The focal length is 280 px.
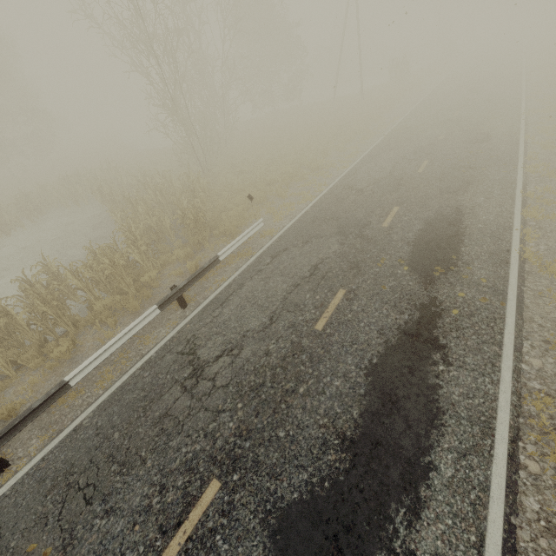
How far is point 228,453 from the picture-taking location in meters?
4.88

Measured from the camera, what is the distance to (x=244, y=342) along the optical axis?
6805mm

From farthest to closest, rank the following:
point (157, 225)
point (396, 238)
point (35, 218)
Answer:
1. point (35, 218)
2. point (157, 225)
3. point (396, 238)

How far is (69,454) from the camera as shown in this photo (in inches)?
217

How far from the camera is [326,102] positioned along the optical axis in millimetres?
32562

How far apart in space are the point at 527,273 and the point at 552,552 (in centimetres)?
590

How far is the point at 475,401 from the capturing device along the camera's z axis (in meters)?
4.89

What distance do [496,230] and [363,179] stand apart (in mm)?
6423

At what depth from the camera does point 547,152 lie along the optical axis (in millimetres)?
12492

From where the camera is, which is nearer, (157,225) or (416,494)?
(416,494)

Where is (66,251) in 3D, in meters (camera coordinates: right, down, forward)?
(-11.07, -1.39, 14.55)

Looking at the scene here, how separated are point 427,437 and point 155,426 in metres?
5.02

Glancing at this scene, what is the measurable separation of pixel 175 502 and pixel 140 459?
114 centimetres

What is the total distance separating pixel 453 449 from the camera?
4406 mm

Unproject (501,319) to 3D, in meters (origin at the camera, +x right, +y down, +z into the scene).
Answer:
(4.91, 0.91, 6.11)

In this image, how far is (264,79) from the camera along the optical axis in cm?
3030

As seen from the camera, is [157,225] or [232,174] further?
[232,174]

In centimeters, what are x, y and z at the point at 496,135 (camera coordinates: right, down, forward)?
(1158, -757, 1473)

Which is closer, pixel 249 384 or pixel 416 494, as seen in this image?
pixel 416 494

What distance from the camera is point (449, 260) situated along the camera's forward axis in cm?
780

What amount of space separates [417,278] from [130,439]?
7.60 m

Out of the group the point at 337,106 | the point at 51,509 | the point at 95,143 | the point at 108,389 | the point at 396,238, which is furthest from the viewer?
the point at 95,143
